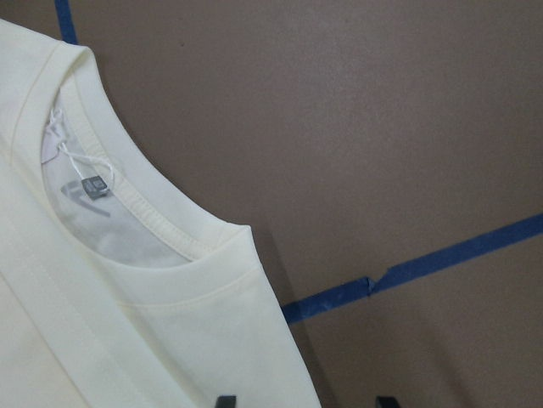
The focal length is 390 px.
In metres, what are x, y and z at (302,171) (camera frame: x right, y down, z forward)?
(0.017, -0.018, 0.226)

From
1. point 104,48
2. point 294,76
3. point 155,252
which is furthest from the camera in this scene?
point 104,48

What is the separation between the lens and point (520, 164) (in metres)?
0.21

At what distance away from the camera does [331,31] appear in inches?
9.88

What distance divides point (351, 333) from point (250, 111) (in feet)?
0.46

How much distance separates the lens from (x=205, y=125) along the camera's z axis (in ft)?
0.79

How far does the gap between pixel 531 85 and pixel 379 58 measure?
0.09m

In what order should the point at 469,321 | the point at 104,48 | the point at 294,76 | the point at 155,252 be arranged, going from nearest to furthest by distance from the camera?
the point at 469,321, the point at 155,252, the point at 294,76, the point at 104,48

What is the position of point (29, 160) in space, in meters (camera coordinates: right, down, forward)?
(-0.155, -0.027, 0.249)

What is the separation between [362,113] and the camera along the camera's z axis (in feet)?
0.77

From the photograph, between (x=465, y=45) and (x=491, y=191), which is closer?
(x=491, y=191)

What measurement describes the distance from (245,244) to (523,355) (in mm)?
149

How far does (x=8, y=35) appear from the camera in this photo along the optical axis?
0.910 feet

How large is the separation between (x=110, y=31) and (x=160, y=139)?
0.313ft

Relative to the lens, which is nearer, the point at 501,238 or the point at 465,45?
the point at 501,238

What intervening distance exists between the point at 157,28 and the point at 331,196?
0.17 metres

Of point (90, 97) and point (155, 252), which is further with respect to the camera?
point (90, 97)

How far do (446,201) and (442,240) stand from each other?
0.074 feet

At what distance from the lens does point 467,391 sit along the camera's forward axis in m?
0.19

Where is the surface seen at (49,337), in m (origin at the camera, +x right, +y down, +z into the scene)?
(-0.122, 0.074, 0.214)

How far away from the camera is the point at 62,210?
9.29 inches

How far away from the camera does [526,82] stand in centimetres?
22.8

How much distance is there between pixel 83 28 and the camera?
0.28 meters
